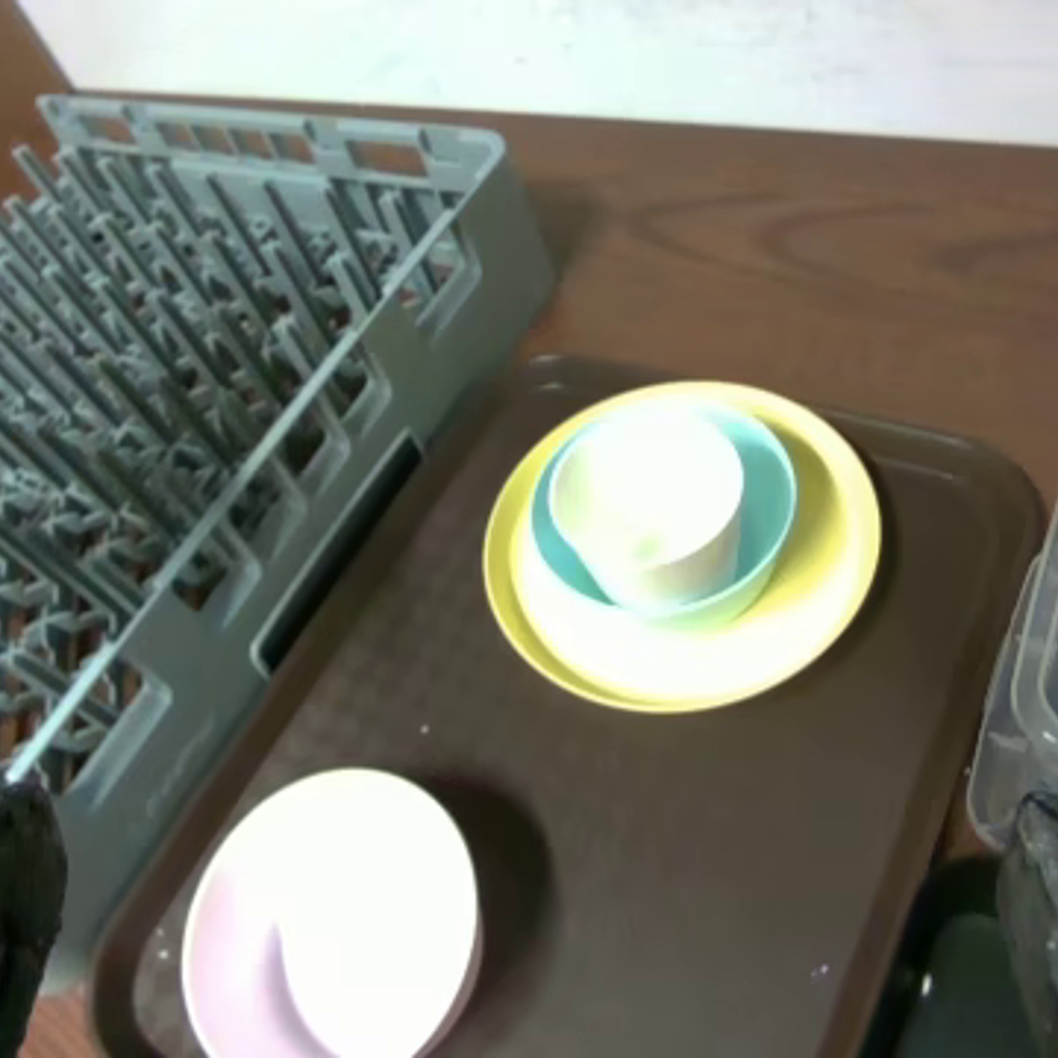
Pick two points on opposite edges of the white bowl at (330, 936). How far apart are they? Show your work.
True size ≈ 11.3 cm
Edge pixels: (192, 913), (477, 913)
Apparent size = 477 - 192 = 285 px
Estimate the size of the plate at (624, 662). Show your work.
True size ≈ 18.5 cm
Edge pixels: (483, 548), (880, 548)
Apparent size = 880 - 483 = 397 px
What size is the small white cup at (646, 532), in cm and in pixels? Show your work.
True size ≈ 8.4 cm
Edge pixels: (646, 407), (646, 609)
Apparent size = 609 - 407 = 202 px
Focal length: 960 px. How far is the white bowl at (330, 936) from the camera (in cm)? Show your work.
Distance from the camera = focal length · true size / apparent size = 960 · 11.3 / 285 = 38.1 cm
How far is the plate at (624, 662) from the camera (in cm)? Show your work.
Distance from the camera = focal length · true size / apparent size = 960 · 18.5 / 397 = 44.7 cm
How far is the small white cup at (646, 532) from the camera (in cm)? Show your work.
Distance from the camera = focal length · true size / apparent size = 960 · 8.4 / 202 = 39.9 cm
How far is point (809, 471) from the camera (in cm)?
45.5
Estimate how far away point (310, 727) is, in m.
0.459
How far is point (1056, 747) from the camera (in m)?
0.279
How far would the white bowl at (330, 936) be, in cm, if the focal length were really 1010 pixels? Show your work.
Distance from the camera = focal length · true size / apparent size = 1010 · 11.3 / 285 = 40.0 cm
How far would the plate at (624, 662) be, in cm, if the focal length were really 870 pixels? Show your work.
Distance from the camera = focal length · true size / apparent size = 870 · 18.5 / 397 = 40.5 cm
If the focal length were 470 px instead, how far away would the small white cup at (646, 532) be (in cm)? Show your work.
Distance from the camera = focal length · true size / apparent size = 470 · 8.4 / 202 = 19.5 cm
